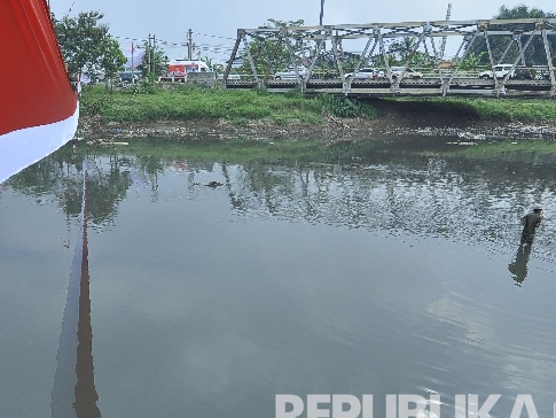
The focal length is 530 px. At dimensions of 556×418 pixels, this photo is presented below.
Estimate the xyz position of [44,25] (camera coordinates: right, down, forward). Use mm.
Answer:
(-1318, -1032, 2943)

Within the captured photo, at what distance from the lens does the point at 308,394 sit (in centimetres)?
584

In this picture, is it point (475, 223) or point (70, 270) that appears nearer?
point (70, 270)

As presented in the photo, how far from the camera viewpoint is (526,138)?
32.5m

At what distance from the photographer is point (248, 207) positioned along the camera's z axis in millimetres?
13937

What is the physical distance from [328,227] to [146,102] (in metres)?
19.9

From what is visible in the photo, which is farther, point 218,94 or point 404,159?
point 218,94

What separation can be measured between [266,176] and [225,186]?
234 cm

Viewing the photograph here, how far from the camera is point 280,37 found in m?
32.5

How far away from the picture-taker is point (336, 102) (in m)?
33.7

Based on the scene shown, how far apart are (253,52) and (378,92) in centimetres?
1157

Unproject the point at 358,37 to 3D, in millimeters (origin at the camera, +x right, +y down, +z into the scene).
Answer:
(4098, -8993, 29780)

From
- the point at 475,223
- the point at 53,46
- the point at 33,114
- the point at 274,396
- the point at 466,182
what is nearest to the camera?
the point at 33,114

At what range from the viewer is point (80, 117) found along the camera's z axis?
85.7ft

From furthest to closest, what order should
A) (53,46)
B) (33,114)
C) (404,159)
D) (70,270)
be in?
(404,159) → (70,270) → (53,46) → (33,114)

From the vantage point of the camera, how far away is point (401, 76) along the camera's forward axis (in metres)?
29.8

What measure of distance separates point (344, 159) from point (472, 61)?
21.7m

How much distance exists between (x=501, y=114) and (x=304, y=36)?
47.6ft

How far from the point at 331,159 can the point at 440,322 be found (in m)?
15.2

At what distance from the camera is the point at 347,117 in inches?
1310

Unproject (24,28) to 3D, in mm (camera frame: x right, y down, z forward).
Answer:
(-1037, -741, 2128)

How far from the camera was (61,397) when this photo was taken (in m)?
5.30

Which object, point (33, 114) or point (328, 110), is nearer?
point (33, 114)
